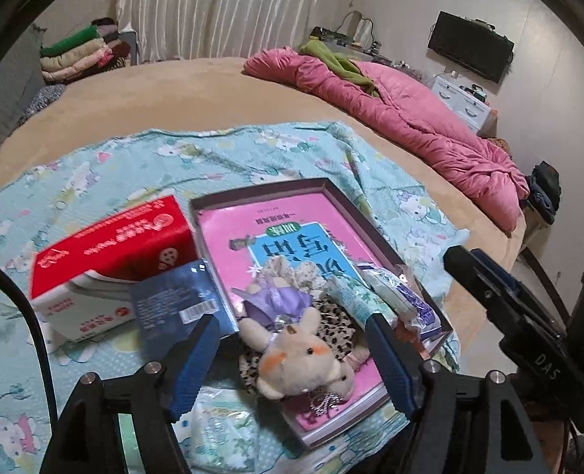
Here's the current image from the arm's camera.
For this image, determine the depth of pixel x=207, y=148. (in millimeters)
454mm
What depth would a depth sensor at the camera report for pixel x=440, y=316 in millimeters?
256mm
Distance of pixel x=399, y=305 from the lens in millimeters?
213mm
